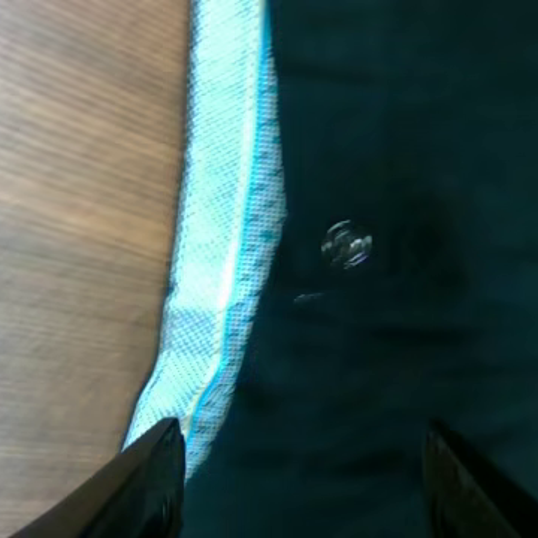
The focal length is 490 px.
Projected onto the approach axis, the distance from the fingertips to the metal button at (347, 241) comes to 9.3 cm.
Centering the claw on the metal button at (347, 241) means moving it 1.5 cm right and 0.4 cm up.
